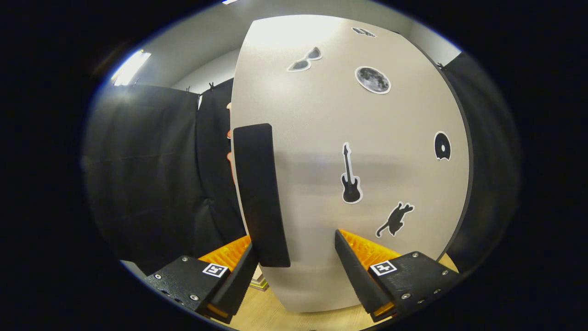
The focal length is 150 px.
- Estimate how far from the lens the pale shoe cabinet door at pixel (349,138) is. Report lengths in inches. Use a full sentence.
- The distance between the lens and the pale shoe cabinet door at pixel (349,138) is 5.6 inches.
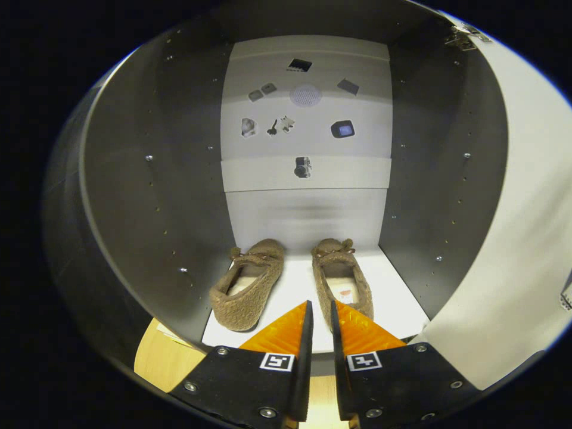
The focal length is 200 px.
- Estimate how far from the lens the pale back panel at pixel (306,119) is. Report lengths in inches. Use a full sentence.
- The distance between the lens and the pale back panel at pixel (306,119) is 13.1 inches.
